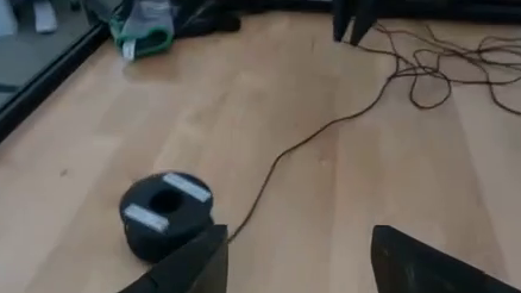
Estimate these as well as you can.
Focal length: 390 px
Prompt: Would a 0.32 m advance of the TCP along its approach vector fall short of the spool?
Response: no

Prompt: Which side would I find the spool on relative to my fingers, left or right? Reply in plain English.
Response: Compared with the jaws, the spool is off to the left.

